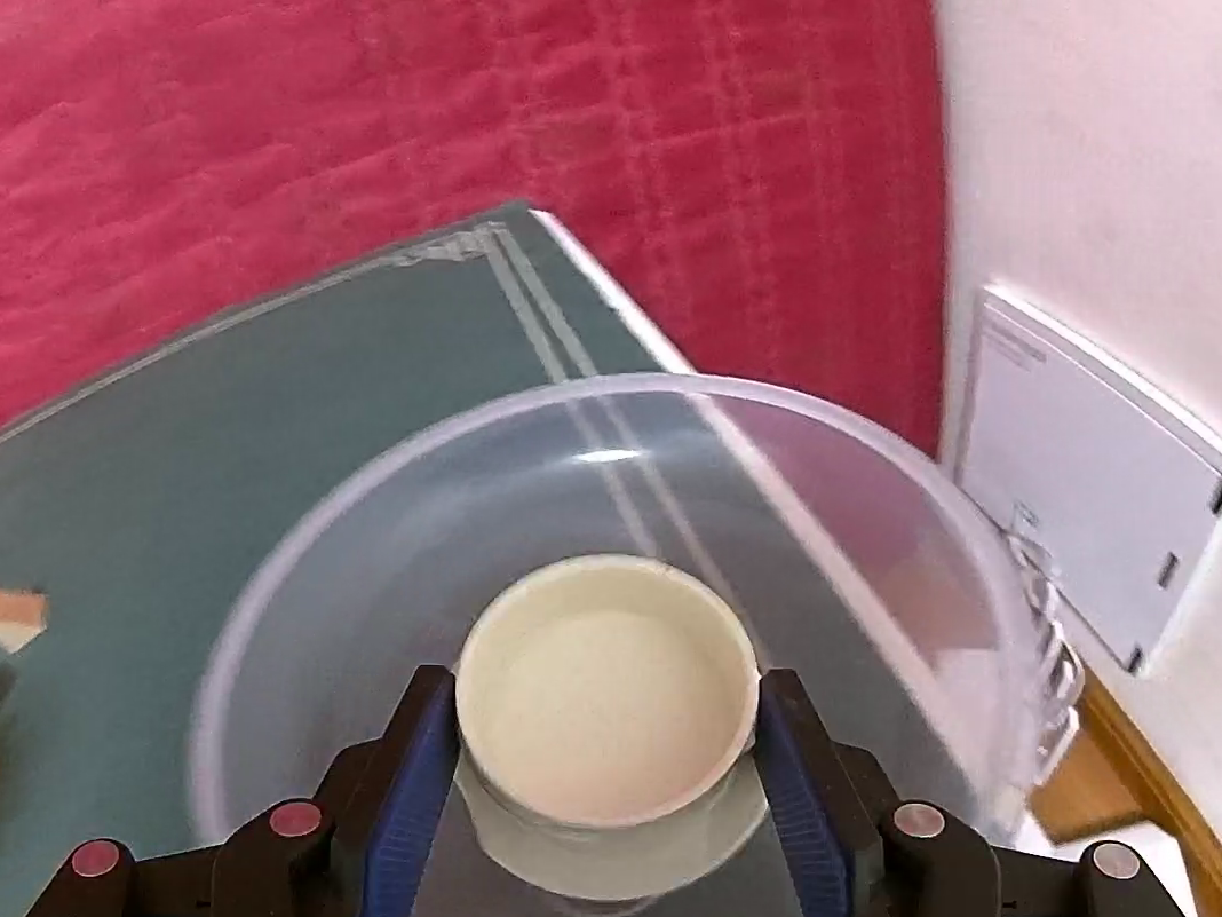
Query: What would you say the width of the cream round cup seen at (x=609, y=681) is?
Result: I'd say 5 cm.
Query: Give the depth of the cream round cup seen at (x=609, y=681) relative to the camera.
Result: About 12 cm.
